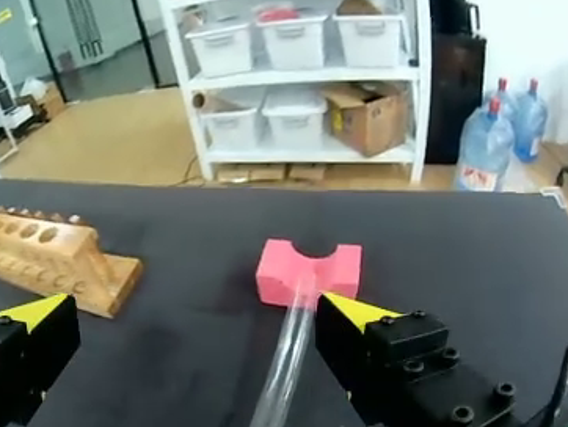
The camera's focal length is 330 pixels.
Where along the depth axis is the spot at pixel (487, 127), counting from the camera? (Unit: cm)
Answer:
The spot at pixel (487, 127) sits about 124.5cm away.
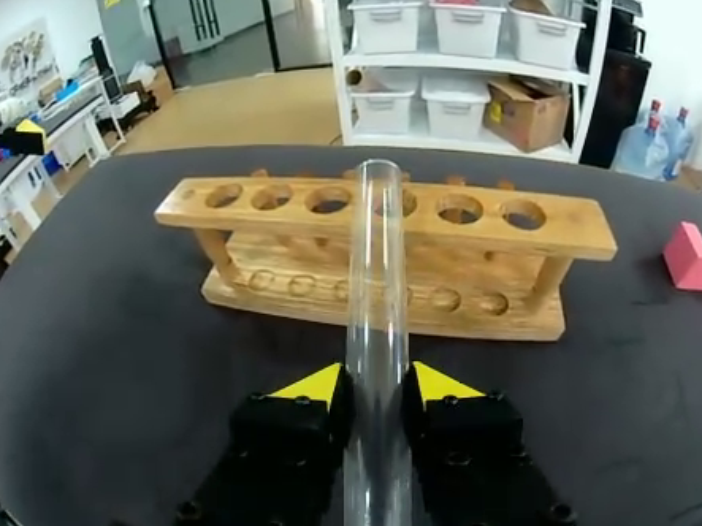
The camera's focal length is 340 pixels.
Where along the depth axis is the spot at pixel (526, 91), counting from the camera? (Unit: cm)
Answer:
The spot at pixel (526, 91) sits about 121.1cm away.
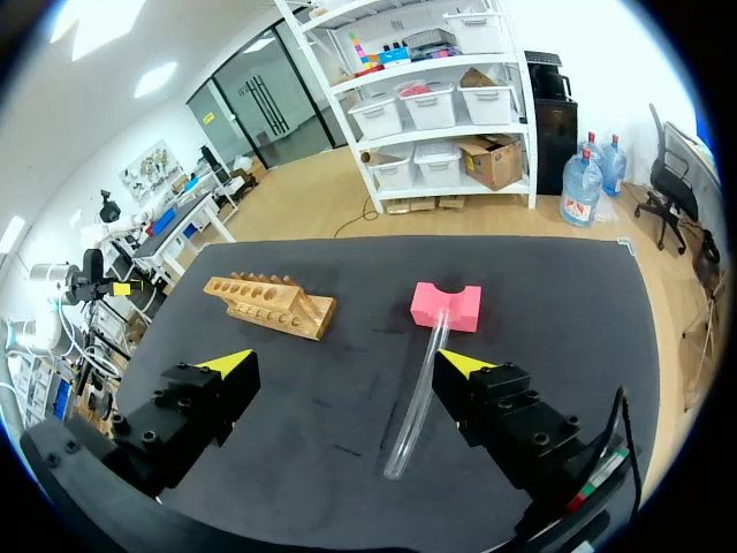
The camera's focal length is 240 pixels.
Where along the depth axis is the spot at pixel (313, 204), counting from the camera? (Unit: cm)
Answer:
The spot at pixel (313, 204) sits about 239.8cm away.
